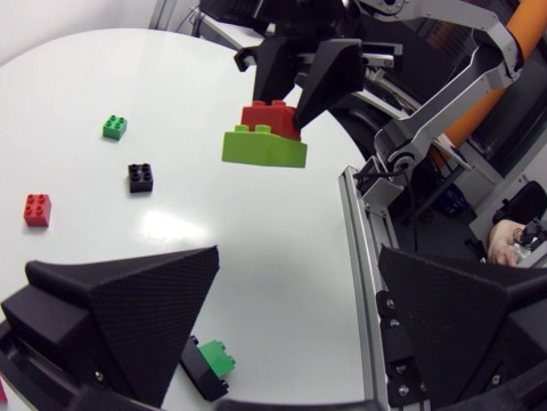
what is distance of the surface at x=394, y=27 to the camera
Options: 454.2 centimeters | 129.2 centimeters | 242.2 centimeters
129.2 centimeters
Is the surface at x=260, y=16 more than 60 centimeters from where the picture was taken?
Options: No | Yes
Yes
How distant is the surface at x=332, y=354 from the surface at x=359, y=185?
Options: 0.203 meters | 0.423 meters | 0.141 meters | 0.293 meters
0.293 meters
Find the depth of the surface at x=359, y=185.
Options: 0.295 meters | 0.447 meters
0.447 meters
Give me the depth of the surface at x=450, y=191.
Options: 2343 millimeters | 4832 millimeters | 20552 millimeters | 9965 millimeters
2343 millimeters
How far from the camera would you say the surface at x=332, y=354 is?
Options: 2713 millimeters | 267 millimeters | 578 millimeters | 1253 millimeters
267 millimeters
